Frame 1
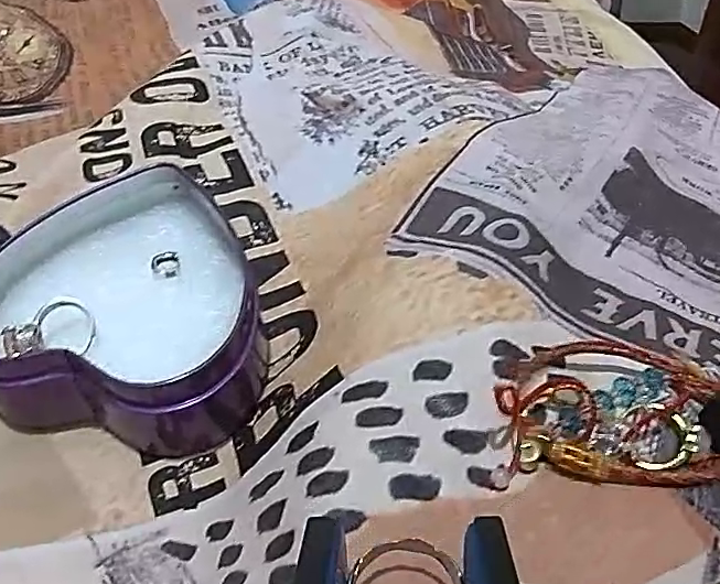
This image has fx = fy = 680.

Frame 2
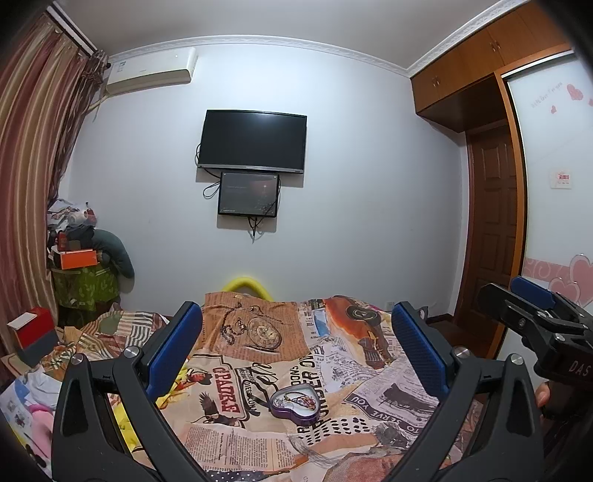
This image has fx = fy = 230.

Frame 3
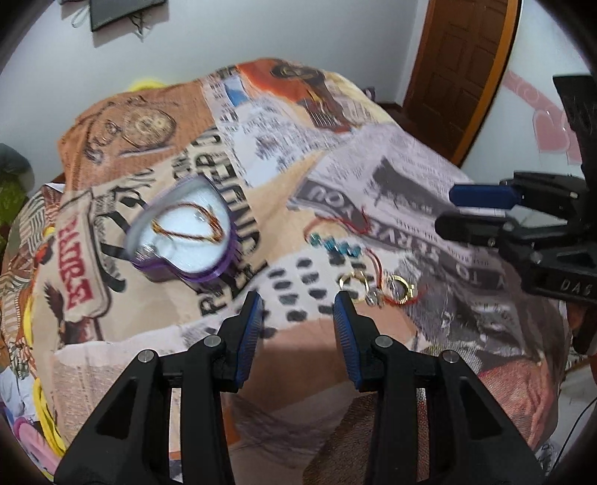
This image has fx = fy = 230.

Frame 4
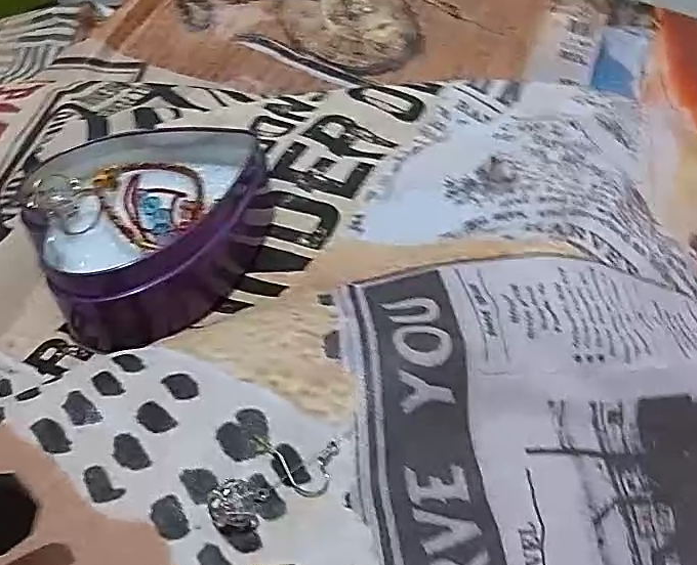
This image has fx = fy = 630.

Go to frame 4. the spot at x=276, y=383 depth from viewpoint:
15.6 cm.
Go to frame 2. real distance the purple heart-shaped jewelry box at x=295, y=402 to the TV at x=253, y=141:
148.8 cm.
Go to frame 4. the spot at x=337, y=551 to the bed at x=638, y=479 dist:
9.2 cm.
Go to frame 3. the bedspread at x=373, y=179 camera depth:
22.5 cm.
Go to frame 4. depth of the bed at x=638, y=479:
16.0 cm.
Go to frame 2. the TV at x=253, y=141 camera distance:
143.7 cm.
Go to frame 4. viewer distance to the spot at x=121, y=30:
50.4 cm.
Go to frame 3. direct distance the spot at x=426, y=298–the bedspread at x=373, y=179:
13.8 cm.
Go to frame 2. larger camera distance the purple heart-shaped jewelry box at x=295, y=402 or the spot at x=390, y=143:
The spot at x=390, y=143.
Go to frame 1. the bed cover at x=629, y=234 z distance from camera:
24.9 cm.
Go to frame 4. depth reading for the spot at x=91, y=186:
24.0 cm.
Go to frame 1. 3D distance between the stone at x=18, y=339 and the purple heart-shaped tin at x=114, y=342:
3.2 cm.
